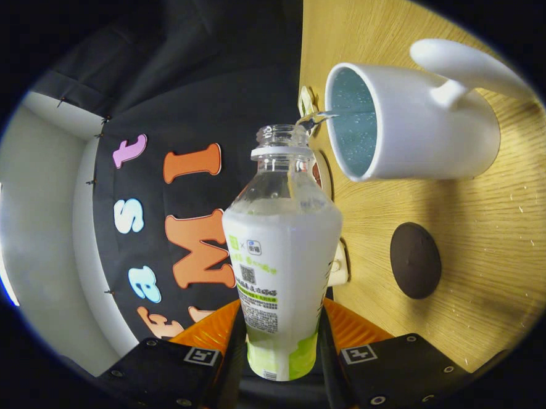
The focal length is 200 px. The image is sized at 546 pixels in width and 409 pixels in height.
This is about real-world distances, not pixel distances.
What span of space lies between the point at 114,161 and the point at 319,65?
3.794 feet

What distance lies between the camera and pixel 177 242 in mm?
747

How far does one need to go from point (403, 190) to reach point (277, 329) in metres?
0.197

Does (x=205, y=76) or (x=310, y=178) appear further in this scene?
(x=205, y=76)

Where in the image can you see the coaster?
(415, 260)

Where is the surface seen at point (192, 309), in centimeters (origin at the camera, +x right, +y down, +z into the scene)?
(-36.3, 52.3, 72.4)

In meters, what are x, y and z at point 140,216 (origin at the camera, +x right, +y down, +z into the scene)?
(-0.615, 0.055, 0.796)

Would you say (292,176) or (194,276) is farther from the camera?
(194,276)

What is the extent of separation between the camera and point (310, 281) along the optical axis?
8.6 centimetres

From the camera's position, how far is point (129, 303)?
801 mm

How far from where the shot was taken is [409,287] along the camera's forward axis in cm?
17.0

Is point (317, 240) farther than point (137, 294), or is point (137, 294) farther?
point (137, 294)

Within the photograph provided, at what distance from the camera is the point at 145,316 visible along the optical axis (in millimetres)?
777

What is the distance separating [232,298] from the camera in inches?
27.75

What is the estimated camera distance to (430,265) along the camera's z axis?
0.137 meters

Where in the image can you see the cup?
(412, 129)

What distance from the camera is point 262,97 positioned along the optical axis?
30.66 inches

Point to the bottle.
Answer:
(281,255)

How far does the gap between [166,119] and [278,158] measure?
103.6cm

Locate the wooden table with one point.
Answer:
(498,244)

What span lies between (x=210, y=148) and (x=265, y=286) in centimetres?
80.3
